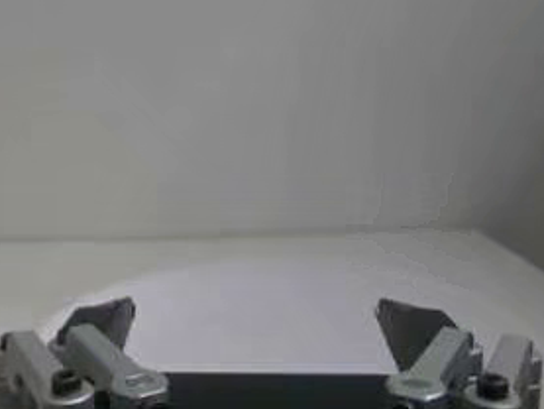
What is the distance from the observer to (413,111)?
2.426 ft

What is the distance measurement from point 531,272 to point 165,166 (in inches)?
15.22

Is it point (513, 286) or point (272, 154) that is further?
point (272, 154)

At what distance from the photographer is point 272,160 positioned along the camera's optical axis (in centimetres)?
72.9

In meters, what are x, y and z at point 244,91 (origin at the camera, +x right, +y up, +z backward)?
(-0.032, 0.125, -0.707)

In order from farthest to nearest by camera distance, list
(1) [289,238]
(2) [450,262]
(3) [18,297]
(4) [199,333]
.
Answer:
1. (1) [289,238]
2. (2) [450,262]
3. (3) [18,297]
4. (4) [199,333]

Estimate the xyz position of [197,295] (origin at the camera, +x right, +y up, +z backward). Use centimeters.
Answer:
(-6.1, -7.3, -52.0)

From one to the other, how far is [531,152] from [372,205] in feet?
0.651

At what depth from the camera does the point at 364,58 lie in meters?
0.717

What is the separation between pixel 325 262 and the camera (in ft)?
2.115

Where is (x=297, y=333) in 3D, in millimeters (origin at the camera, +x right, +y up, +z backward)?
(17, -93, -480)

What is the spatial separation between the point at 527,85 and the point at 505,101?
1.20 inches

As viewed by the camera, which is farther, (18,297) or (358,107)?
(358,107)

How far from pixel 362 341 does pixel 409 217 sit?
1.061 ft

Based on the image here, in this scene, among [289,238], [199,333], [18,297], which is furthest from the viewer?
[289,238]

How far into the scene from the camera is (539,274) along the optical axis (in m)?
0.621

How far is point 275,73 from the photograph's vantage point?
0.707 meters

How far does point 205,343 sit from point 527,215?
0.491m

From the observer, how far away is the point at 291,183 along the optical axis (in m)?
0.738

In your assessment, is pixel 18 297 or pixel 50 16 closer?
pixel 18 297

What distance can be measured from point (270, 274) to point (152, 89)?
0.247 meters

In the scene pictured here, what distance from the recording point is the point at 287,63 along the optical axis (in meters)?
0.706

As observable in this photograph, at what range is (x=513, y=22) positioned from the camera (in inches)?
28.84
